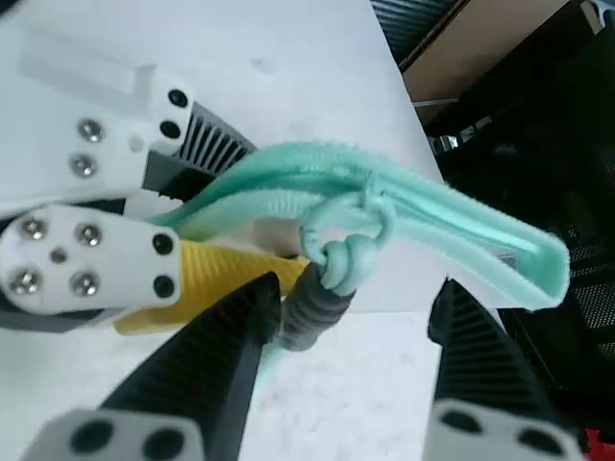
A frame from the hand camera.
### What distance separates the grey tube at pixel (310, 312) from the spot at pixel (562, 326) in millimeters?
535 mm.

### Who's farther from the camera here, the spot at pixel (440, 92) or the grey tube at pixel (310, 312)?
The spot at pixel (440, 92).

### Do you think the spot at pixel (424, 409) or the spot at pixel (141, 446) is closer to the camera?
The spot at pixel (141, 446).

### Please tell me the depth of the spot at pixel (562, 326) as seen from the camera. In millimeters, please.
553 mm.

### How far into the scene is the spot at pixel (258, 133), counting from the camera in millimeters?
384 mm.

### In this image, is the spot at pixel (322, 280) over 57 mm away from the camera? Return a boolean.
True

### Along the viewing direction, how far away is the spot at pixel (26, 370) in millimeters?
230 mm.

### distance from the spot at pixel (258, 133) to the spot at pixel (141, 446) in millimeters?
337 mm.

